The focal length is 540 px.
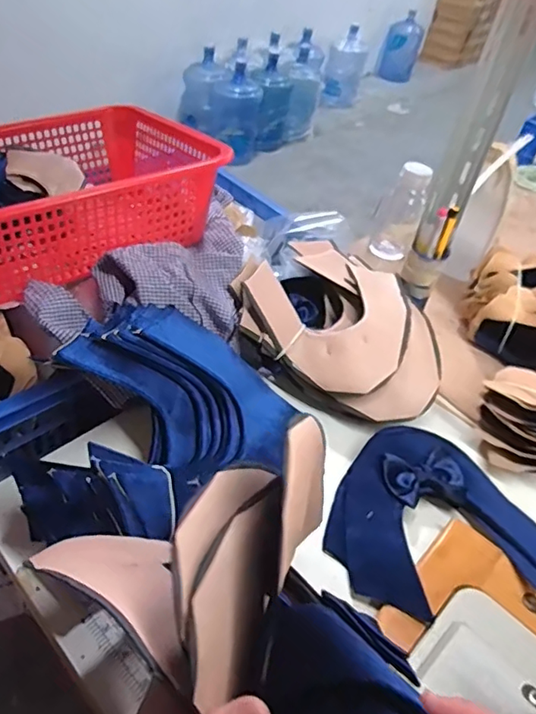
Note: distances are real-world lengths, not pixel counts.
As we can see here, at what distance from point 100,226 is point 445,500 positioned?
45.2cm

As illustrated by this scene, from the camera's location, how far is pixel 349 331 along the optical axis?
0.627 m

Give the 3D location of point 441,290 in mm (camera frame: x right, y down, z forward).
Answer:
(267, -108, 883)

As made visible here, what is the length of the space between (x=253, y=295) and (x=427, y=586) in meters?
0.332

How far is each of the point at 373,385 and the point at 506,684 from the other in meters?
0.274

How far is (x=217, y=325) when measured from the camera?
611 mm

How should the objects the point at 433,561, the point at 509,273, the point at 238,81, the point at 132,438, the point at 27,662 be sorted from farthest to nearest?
the point at 238,81 > the point at 27,662 > the point at 509,273 > the point at 132,438 > the point at 433,561

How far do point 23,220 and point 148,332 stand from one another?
0.164 m

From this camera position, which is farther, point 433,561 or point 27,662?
point 27,662

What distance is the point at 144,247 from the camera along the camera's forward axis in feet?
1.959

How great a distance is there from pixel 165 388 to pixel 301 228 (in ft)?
1.106

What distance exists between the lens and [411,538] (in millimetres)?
555

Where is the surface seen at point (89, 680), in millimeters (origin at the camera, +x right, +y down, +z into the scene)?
(-135, 242, 409)

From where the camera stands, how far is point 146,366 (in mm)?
528

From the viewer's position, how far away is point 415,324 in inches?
25.29

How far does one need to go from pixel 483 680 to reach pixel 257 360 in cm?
37.6

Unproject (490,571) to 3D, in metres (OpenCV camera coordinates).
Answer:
(0.191, 0.185, 0.512)

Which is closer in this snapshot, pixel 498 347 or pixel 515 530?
pixel 515 530

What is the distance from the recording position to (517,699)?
444mm

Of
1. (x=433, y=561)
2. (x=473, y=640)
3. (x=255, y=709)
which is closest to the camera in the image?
(x=255, y=709)

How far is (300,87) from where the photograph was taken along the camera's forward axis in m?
2.526

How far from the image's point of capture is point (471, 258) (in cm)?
87.2

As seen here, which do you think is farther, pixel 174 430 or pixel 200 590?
pixel 174 430
